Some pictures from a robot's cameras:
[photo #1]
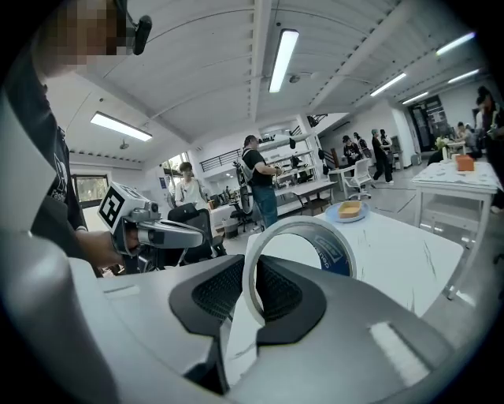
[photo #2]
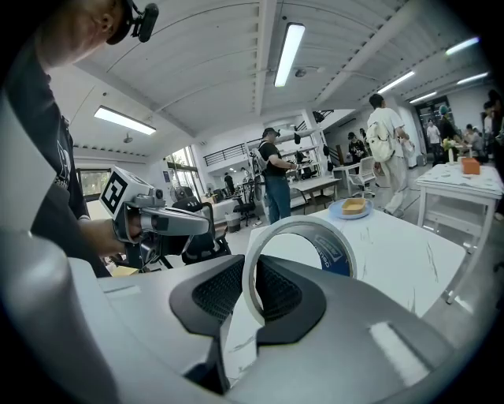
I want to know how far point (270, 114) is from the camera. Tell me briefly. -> The depth is 2.88 m.
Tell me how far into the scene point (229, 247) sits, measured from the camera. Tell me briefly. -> 2.12 m, roughly.
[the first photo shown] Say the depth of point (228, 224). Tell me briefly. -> The depth is 2.75 m.
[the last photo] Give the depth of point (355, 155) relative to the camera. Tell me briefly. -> 2.43 m or so.
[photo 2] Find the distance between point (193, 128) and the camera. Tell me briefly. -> Looks like 2.79 m.
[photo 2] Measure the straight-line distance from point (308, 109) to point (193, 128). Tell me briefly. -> Somewhere around 3.29 m.
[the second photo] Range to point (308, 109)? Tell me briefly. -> Close to 2.79 m.
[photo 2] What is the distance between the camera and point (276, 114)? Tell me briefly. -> I'd say 2.92 m.
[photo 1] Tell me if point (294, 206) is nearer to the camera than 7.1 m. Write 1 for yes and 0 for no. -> 1
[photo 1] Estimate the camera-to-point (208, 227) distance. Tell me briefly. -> Point (208, 227) sits about 1.21 m away.
